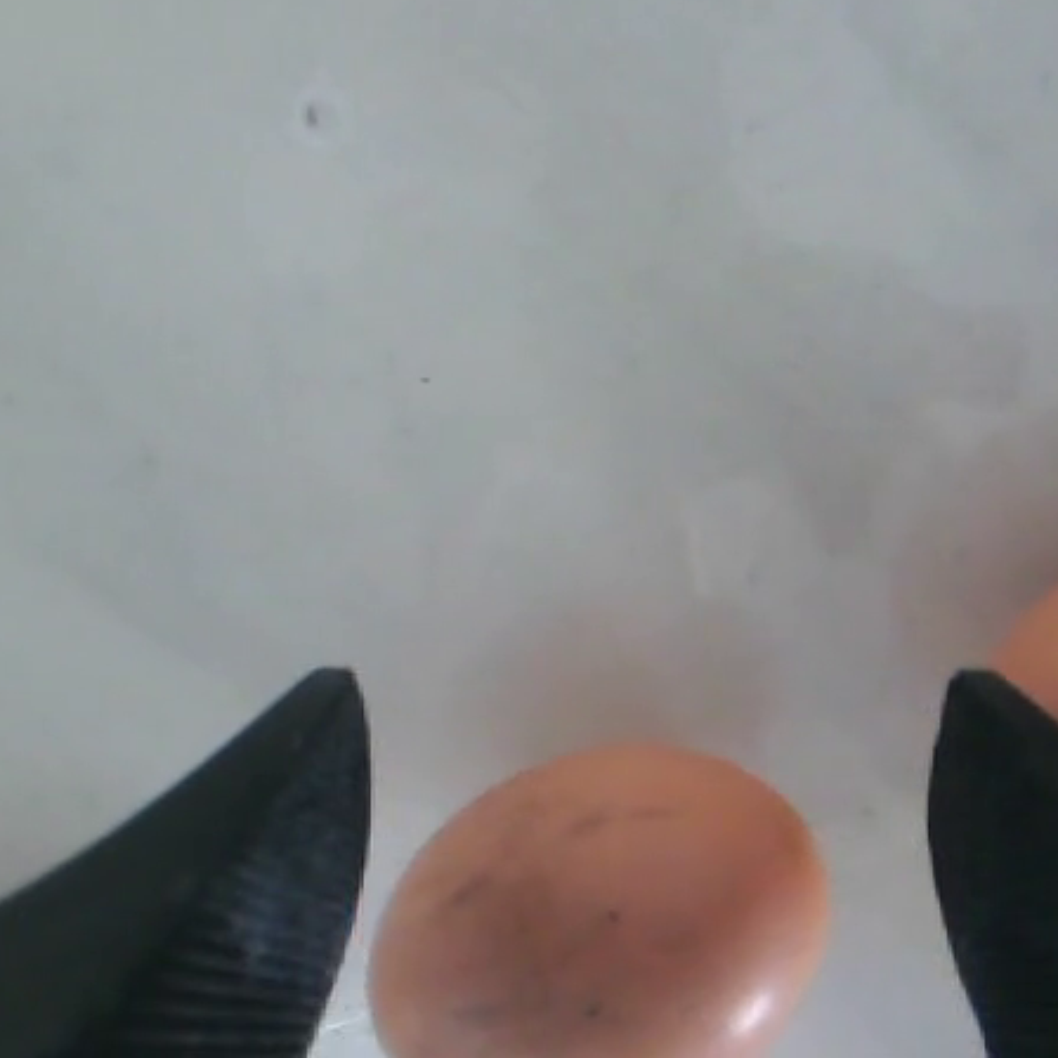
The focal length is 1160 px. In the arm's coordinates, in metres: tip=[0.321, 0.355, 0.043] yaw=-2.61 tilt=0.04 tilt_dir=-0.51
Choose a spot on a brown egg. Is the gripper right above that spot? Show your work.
Brown egg: pixel (627, 903)
Where the gripper would land: (661, 584)
Error right in the image ≈ -0.003 m
Error up in the image ≈ -0.018 m
Image right, in the arm's axes = (cos(yaw), sin(yaw)) = (cos(-2.61), sin(-2.61)) = (-0.862, -0.507)
Image up, in the arm's axes = (-sin(yaw), cos(yaw)) = (0.507, -0.862)
Move = error right × image right + error up × image up = -0.003 × (-0.862, -0.507) + (-0.018) × (0.507, -0.862) = (-0.007, 0.017) m
New position = tip + move = (0.321, 0.355) + (-0.007, 0.017) = (0.314, 0.372) m
Length of the move = √((-0.007)² + 0.017²) = 0.018 m
Lined up (within 0.02 m)? 0.018 < 0.02, so yes
